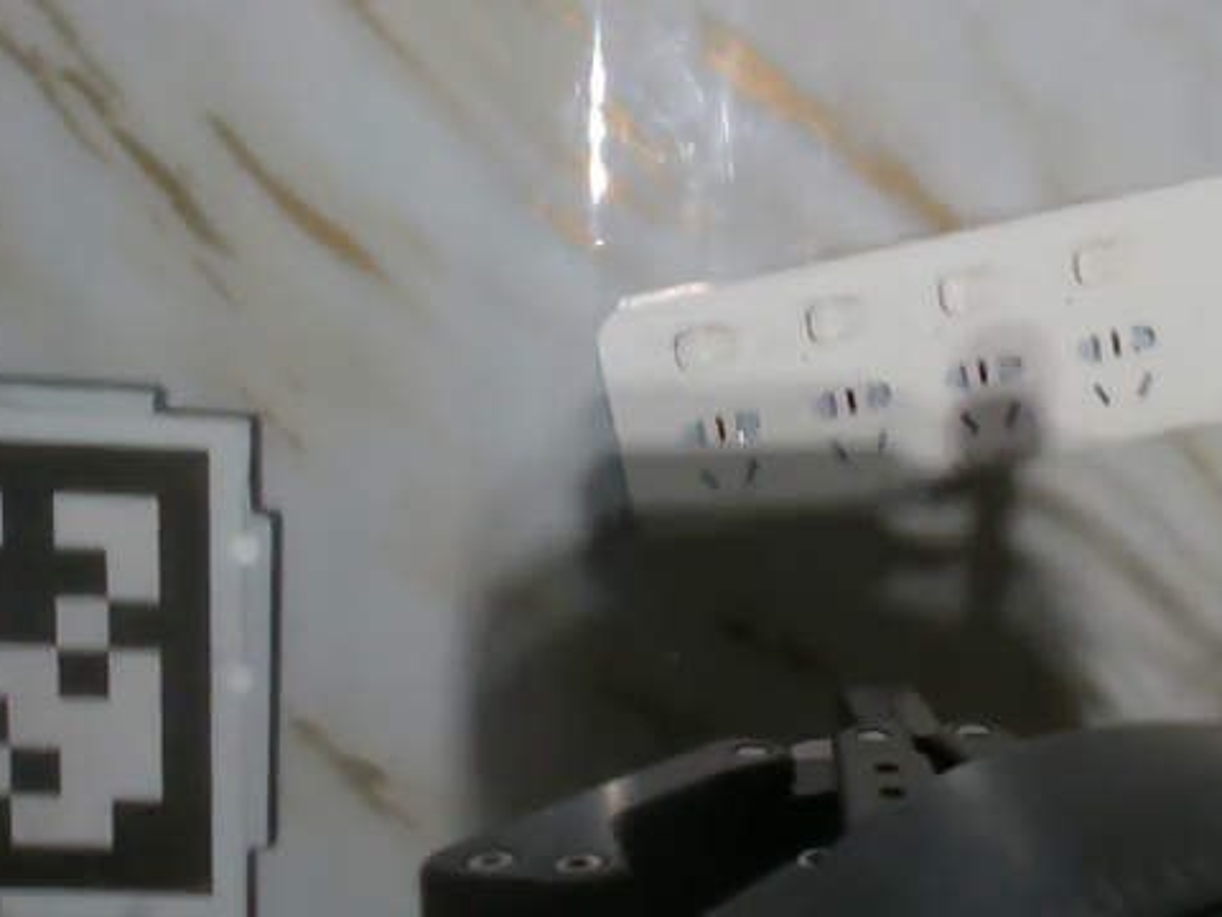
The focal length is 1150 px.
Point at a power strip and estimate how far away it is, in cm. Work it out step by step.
Pixel: (1057, 332)
Opposite edges: (919, 244), (964, 463)
Apparent size = sqrt((964 - 919)^2 + (463 - 244)^2) = 224 px
Real size ≈ 7.0 cm
Distance = focal length * real size / apparent size = 1150 * 7.0 / 224 = 35.9 cm
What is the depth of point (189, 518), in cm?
38.1
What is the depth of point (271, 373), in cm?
37.9
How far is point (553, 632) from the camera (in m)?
0.394
